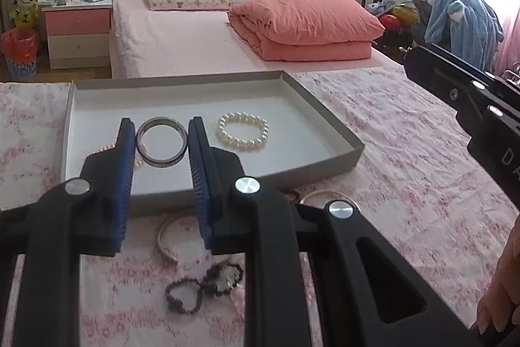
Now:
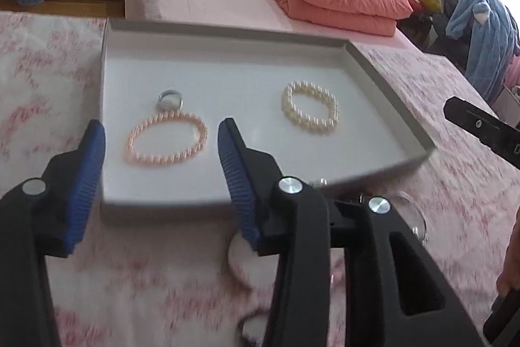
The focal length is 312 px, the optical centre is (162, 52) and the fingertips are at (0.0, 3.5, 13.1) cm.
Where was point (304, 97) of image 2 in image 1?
[237, 124]
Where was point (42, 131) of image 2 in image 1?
[27, 163]
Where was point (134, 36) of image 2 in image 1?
[94, 92]
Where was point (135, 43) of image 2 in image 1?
[96, 97]
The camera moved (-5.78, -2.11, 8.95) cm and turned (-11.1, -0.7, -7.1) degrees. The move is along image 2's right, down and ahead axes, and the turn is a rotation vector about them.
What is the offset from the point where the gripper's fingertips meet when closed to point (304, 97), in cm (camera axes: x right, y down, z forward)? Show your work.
Match in image 1: (237, 124)
Lens distortion: too large to triangulate
Depth ≈ 30.7 cm
Right of the camera ≈ 15.3 cm
Down from the camera ≈ 4.9 cm
Offset = (right, down, depth) − fingertips = (15.3, 4.9, 30.7) − (0.0, 3.5, 13.1) = (15.3, 1.4, 17.6) cm
Between the fingers? no
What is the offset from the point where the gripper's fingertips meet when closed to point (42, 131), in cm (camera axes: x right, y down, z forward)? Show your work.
Match in image 1: (27, 163)
Lens distortion: too large to triangulate
Depth ≈ 22.7 cm
Right of the camera ≈ -9.5 cm
Down from the camera ≈ 6.3 cm
Offset = (right, down, depth) − fingertips = (-9.5, 6.3, 22.7) − (0.0, 3.5, 13.1) = (-9.5, 2.8, 9.6) cm
Between the fingers? no
